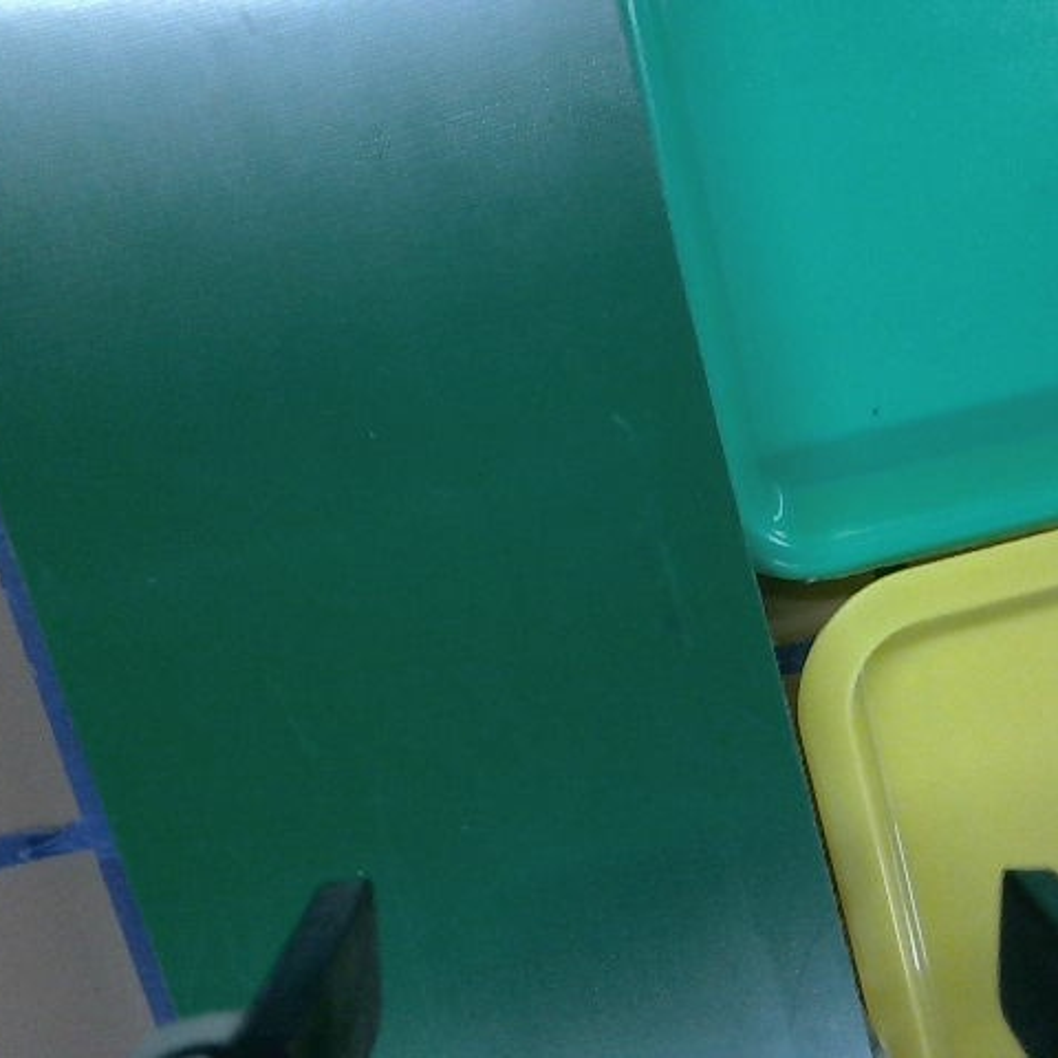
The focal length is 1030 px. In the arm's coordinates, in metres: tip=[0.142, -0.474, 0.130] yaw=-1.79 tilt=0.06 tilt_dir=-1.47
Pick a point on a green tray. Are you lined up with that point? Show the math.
Green tray: pixel (990, 241)
Going straight down, the gripper lands at: (644, 763)
Gap right in the image ≈ 0.103 m
Gap up in the image ≈ 0.122 m
Image right, in the arm's axes = (cos(yaw), sin(yaw)) = (cos(-1.79), sin(-1.79)) = (-0.217, -0.976)
Image up, in the arm's axes = (-sin(yaw), cos(yaw)) = (0.976, -0.217)
Move = gap right * image right + gap up * image up = 0.103 * (-0.217, -0.976) + 0.122 * (0.976, -0.217) = (0.097, -0.127) m
New position = tip + move = (0.142, -0.474) + (0.097, -0.127) = (0.239, -0.601) m
Distance to move = sqrt(0.097^2 + (-0.127)^2) = 0.160 m
Lined up (within 0.02 m)? 0.160 >= 0.02, so no
